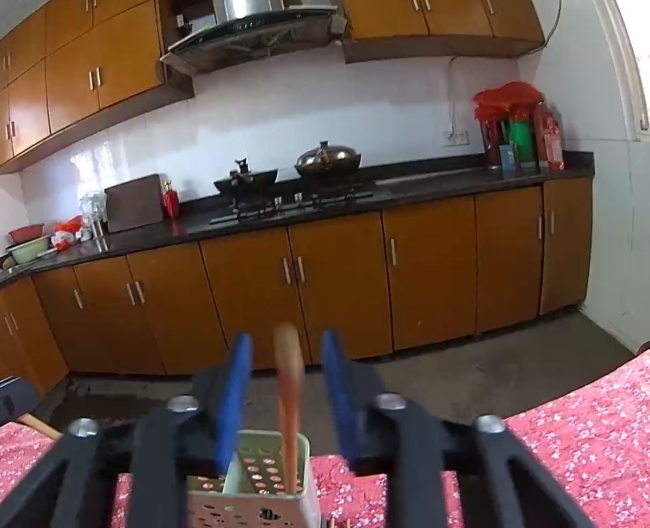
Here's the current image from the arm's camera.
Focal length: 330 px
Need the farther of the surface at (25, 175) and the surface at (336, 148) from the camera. The surface at (25, 175).
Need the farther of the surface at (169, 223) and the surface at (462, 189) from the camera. The surface at (169, 223).
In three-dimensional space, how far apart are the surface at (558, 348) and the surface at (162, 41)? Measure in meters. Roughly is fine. 2.5 meters.
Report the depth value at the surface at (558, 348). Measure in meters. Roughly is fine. 1.3 meters.
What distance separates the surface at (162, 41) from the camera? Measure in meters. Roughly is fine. 1.3 meters.
